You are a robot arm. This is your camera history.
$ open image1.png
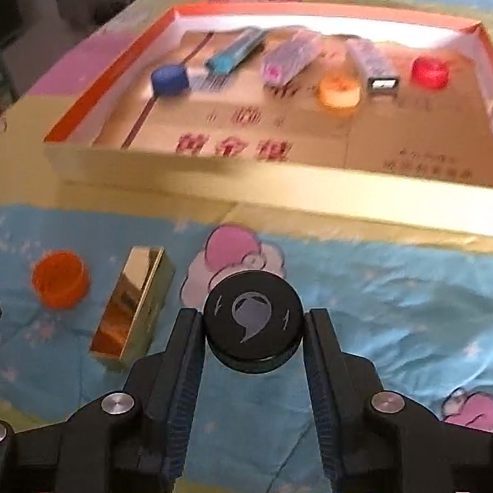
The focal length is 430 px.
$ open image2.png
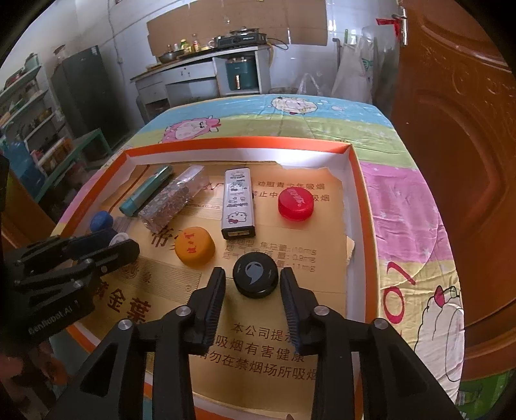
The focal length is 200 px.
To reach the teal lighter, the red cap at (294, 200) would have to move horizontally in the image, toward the left.
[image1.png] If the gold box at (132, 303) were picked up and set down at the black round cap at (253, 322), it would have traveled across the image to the right.
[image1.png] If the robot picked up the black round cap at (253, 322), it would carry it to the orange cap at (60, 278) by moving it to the left in the frame.
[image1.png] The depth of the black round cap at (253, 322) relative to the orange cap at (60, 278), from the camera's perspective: closer.
